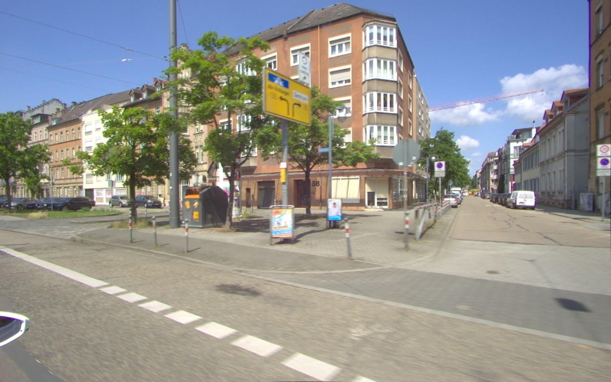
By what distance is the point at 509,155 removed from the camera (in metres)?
65.1

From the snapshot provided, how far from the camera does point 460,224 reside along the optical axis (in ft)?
52.3

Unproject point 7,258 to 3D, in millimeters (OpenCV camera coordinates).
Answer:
(-7969, 1579, 8351)

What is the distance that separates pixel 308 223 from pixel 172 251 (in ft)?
27.2

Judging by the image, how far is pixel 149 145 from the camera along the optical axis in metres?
16.3

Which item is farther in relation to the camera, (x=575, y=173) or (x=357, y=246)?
(x=575, y=173)

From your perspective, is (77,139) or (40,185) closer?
(77,139)

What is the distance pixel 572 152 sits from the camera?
2744 cm

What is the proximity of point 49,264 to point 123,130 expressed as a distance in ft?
25.6

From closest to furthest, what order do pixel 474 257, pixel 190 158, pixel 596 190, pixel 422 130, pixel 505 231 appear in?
pixel 474 257, pixel 505 231, pixel 190 158, pixel 596 190, pixel 422 130

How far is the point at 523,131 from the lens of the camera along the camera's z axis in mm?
64807

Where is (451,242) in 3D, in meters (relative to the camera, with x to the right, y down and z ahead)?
(4.65, 1.40, 9.98)

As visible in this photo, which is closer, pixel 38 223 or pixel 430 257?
pixel 430 257

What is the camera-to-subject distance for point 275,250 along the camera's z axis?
344 inches

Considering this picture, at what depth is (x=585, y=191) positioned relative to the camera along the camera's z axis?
79.2 feet

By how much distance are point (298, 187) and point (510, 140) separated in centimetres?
5864

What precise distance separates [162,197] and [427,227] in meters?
39.0

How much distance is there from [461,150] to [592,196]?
760 inches

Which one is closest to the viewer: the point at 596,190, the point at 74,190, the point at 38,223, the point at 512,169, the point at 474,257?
the point at 474,257

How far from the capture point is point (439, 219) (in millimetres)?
18143

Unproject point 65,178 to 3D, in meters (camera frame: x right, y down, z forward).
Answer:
(-45.94, -3.35, 59.72)

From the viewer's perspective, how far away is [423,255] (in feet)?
26.6

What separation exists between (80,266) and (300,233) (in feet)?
22.7
